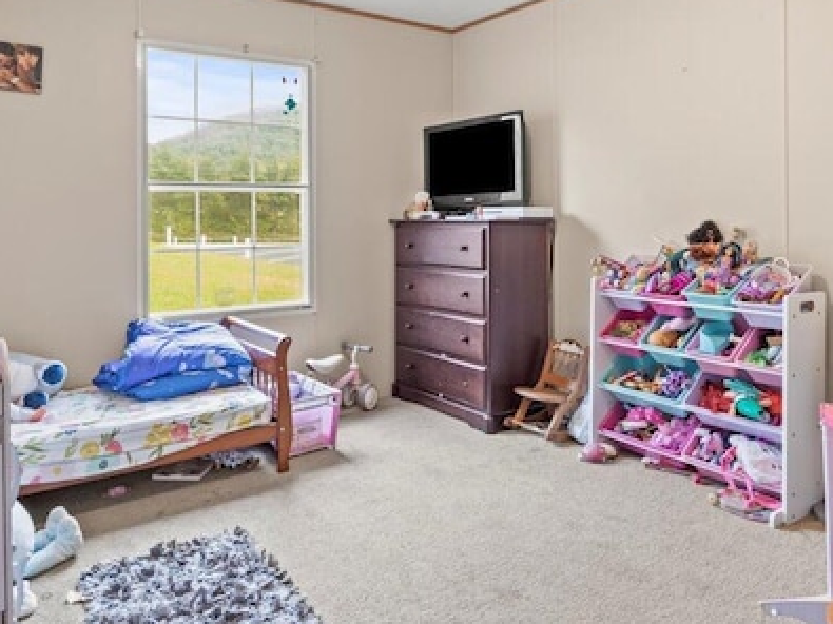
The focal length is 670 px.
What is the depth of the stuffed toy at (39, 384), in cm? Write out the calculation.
Endpoints: (12, 379), (67, 379)
True size: about 25.4 cm
Size in the image = 67 - 12 = 55 px
Distance from the camera = focal length * true size / size in the image = 670 * 25.4 / 55 = 309.4 cm
